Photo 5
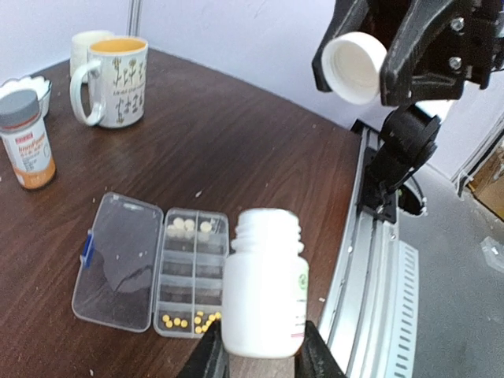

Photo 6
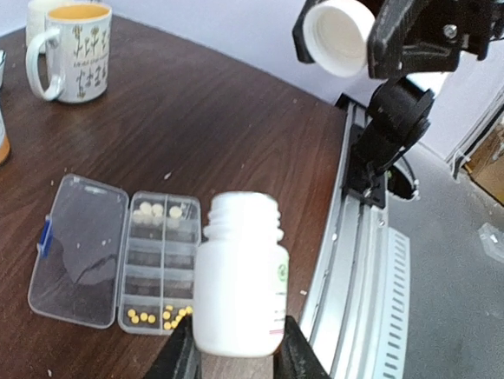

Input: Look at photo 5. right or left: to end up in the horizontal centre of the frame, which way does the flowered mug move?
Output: Right
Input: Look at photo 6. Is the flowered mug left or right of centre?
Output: Left
